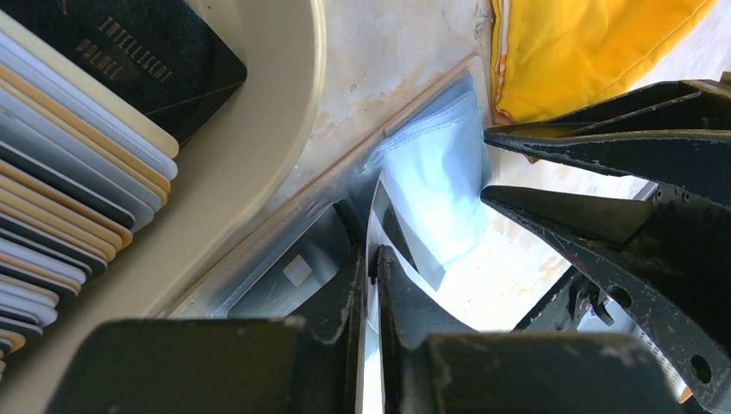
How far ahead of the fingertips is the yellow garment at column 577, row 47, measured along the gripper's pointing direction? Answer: 4.2in
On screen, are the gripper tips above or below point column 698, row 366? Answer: above
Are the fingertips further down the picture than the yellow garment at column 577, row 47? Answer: yes
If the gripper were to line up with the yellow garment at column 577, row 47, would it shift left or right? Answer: right
